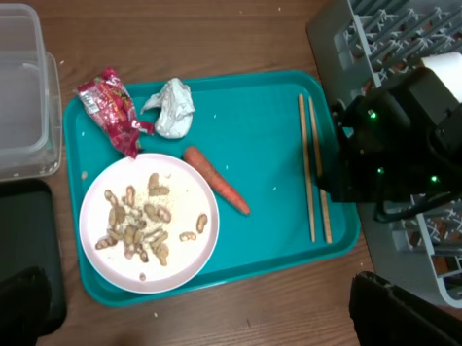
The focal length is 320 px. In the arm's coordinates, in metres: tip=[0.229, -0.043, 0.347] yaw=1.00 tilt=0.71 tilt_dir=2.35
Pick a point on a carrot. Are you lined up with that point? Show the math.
Carrot: at (195, 157)
Going straight down, the gripper lands at: (151, 255)
Error right in the image ≈ 0.054 m
Error up in the image ≈ 0.134 m
Image right, in the arm's axes = (cos(yaw), sin(yaw)) = (cos(1.00), sin(1.00)) = (0.540, 0.841)
Image up, in the arm's axes = (-sin(yaw), cos(yaw)) = (-0.841, 0.540)
Move = error right · image right + error up · image up = 0.054 · (0.540, 0.841) + 0.134 · (-0.841, 0.540) = (-0.084, 0.118) m
Target = tip + move = (0.229, -0.043) + (-0.084, 0.118) = (0.145, 0.075) m
Distance to move = √((-0.084)² + 0.118²) = 0.145 m
Lined up (within 0.02 m)? 0.145 ≥ 0.02, so no
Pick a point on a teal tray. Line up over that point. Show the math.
Teal tray: at (246, 133)
Going straight down, the gripper lands at: (151, 255)
Error right in the image ≈ 0.139 m
Error up in the image ≈ 0.187 m
Image right, in the arm's axes = (cos(yaw), sin(yaw)) = (cos(1.00), sin(1.00)) = (0.540, 0.841)
Image up, in the arm's axes = (-sin(yaw), cos(yaw)) = (-0.841, 0.540)
Move = error right · image right + error up · image up = 0.139 · (0.540, 0.841) + 0.187 · (-0.841, 0.540) = (-0.082, 0.218) m
Target = tip + move = (0.229, -0.043) + (-0.082, 0.218) = (0.147, 0.175) m
Distance to move = √((-0.082)² + 0.218²) = 0.233 m
Lined up to begin with (within 0.02 m)? 0.233 ≥ 0.02, so no
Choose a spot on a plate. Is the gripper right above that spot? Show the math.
Plate: at (191, 201)
Going straight down, the gripper lands at: (151, 255)
Error right in the image ≈ 0.053 m
Error up in the image ≈ 0.075 m
Image right, in the arm's axes = (cos(yaw), sin(yaw)) = (cos(1.00), sin(1.00)) = (0.540, 0.841)
Image up, in the arm's axes = (-sin(yaw), cos(yaw)) = (-0.841, 0.540)
Move = error right · image right + error up · image up = 0.053 · (0.540, 0.841) + 0.075 · (-0.841, 0.540) = (-0.034, 0.085) m
Target = tip + move = (0.229, -0.043) + (-0.034, 0.085) = (0.195, 0.042) m
Distance to move = √((-0.034)² + 0.085²) = 0.092 m
Lined up (within 0.02 m)? 0.092 ≥ 0.02, so no
